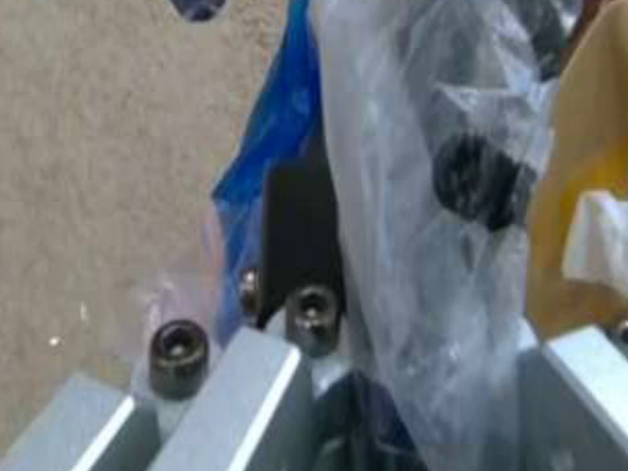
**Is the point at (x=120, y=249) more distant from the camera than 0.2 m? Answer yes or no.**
Yes

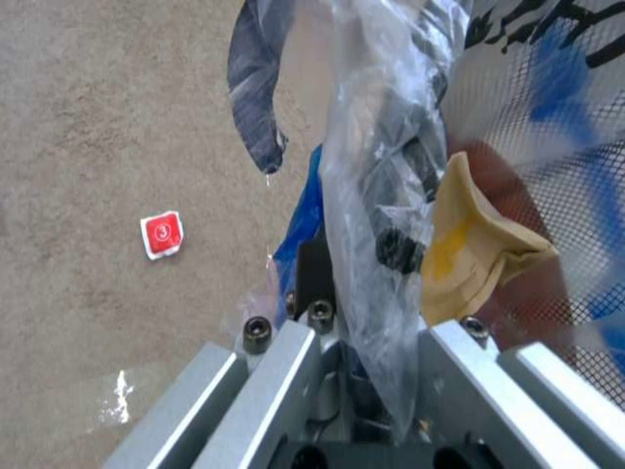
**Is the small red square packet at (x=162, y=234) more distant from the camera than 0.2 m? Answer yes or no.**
Yes

